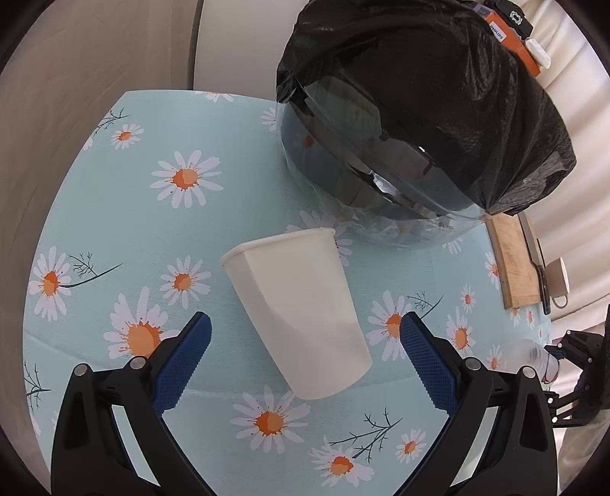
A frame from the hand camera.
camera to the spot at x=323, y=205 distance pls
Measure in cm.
21.2 cm

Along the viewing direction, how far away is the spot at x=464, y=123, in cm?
7.5 cm

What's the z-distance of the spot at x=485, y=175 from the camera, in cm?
9.2 cm

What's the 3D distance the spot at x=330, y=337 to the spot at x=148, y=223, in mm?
156 mm

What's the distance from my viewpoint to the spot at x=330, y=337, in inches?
4.5 in

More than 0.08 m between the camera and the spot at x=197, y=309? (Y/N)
Y

